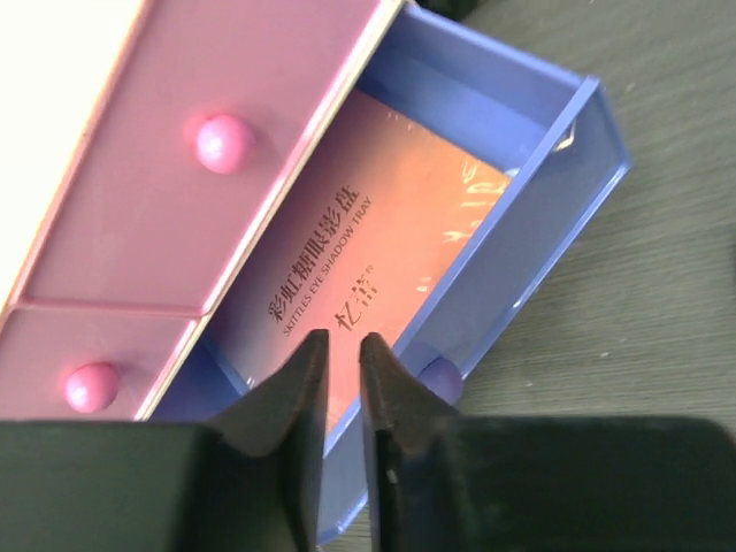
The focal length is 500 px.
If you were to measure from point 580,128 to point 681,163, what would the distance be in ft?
0.504

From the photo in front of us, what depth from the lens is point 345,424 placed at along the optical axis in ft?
0.564

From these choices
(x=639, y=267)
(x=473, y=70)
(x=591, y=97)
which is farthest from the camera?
(x=639, y=267)

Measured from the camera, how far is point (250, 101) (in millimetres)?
166

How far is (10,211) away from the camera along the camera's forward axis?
0.155 m

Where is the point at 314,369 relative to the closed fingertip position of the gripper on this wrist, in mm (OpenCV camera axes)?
(-4, 1, -36)

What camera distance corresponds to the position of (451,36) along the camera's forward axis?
0.575ft

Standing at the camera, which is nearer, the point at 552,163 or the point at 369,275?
the point at 552,163

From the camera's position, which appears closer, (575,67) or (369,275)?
(369,275)

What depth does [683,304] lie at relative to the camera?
255 millimetres

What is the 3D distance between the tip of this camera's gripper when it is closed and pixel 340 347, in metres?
0.102

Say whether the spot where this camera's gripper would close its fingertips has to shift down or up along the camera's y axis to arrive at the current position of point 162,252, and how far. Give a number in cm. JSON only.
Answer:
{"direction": "up", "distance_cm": 2.9}

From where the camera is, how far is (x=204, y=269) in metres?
0.200

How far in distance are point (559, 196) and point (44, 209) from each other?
16.3 cm

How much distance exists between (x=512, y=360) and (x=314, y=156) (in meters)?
0.166

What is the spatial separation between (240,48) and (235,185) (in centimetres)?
4.9

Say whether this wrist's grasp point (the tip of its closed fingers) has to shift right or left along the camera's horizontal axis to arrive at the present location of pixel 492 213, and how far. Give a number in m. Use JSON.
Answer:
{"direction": "right", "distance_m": 0.045}

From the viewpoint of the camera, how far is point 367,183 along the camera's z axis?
25.2 centimetres

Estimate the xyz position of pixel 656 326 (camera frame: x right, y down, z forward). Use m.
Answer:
(0.149, 0.026, 0.261)

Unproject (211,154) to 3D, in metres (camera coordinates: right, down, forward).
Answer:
(-0.051, -0.039, 0.160)

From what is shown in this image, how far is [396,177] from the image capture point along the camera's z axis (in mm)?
243

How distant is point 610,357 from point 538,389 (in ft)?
0.140

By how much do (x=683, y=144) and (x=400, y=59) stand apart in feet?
0.507

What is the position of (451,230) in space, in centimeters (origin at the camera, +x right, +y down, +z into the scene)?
(3.7, -2.0, 22.4)

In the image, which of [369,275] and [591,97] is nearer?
[591,97]

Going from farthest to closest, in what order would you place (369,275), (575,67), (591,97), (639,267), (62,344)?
(575,67)
(639,267)
(369,275)
(62,344)
(591,97)

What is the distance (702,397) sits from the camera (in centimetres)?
24.6
